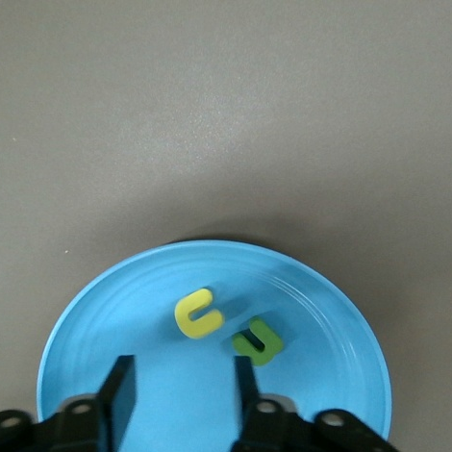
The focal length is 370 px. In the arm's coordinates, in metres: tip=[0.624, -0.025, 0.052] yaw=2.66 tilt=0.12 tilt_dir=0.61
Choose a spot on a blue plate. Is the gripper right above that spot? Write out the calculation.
Blue plate: at (331, 364)
Spot straight below the gripper: (192, 332)
Gap right in the image ~ 0.079 m
Gap up in the image ~ -0.024 m
Image right, in the arm's axes = (cos(yaw), sin(yaw)) = (cos(2.66), sin(2.66)) = (-0.886, 0.463)
Image up, in the arm's axes = (-sin(yaw), cos(yaw)) = (-0.463, -0.886)
Move = gap right * image right + gap up * image up = 0.079 * (-0.886, 0.463) + (-0.024) * (-0.463, -0.886) = (-0.059, 0.058) m
New position = tip + move = (0.624, -0.025) + (-0.059, 0.058) = (0.565, 0.033) m
Length of the move = sqrt((-0.059)**2 + 0.058**2) = 0.083 m
Lined up (within 0.02 m)? 0.083 >= 0.02, so no
